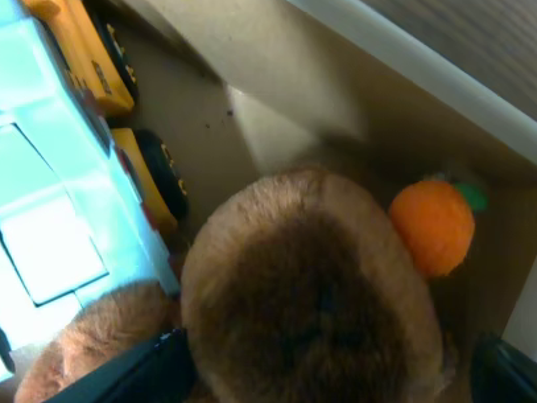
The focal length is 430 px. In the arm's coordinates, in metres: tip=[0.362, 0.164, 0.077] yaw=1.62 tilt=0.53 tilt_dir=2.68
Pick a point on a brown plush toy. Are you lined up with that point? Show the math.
Brown plush toy: pixel (309, 320)
Spot straight below the gripper: (323, 363)
Gap right in the picture ≈ -0.005 m
Gap up in the picture ≈ 0.012 m
Picture right, in the arm's axes = (cos(yaw), sin(yaw)) = (cos(1.62), sin(1.62)) = (-0.049, 0.999)
Picture up, in the arm's axes = (-sin(yaw), cos(yaw)) = (-0.999, -0.049)
Move = gap right × picture right + gap up × picture up = -0.005 × (-0.049, 0.999) + 0.012 × (-0.999, -0.049) = (-0.012, -0.006) m
New position = tip + move = (0.362, 0.164) + (-0.012, -0.006) = (0.350, 0.158) m
Length of the move = √((-0.012)² + (-0.006)²) = 0.013 m
Lined up (within 0.02 m)? 0.013 < 0.02, so yes
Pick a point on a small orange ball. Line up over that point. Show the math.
Small orange ball: pixel (432, 218)
Spot straight below the gripper: (323, 363)
Gap right in the picture ≈ 0.027 m
Gap up in the picture ≈ 0.032 m
Picture right, in the arm's axes = (cos(yaw), sin(yaw)) = (cos(1.62), sin(1.62)) = (-0.049, 0.999)
Picture up, in the arm's axes = (-sin(yaw), cos(yaw)) = (-0.999, -0.049)
Move = gap right × picture right + gap up × picture up = 0.027 × (-0.049, 0.999) + 0.032 × (-0.999, -0.049) = (-0.033, 0.025) m
New position = tip + move = (0.362, 0.164) + (-0.033, 0.025) = (0.329, 0.189) m
Length of the move = √((-0.033)² + 0.025²) = 0.041 m
Lined up already (within 0.02 m)? 0.041 ≥ 0.02, so no
